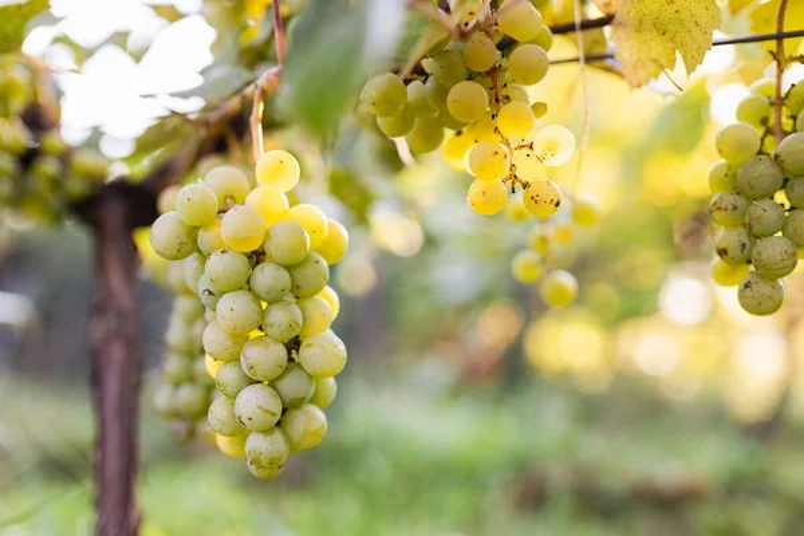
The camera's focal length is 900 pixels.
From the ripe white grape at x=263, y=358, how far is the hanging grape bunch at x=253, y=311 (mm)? approx 16 millimeters
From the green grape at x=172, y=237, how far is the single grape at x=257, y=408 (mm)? approx 69 millimeters
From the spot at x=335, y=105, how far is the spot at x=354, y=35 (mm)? approx 19 millimeters
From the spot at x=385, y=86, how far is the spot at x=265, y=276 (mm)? approx 79 millimeters
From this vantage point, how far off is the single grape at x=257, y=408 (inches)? Its depth is about 12.1 inches.
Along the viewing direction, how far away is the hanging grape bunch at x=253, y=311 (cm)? I'd say 31.0 centimeters.
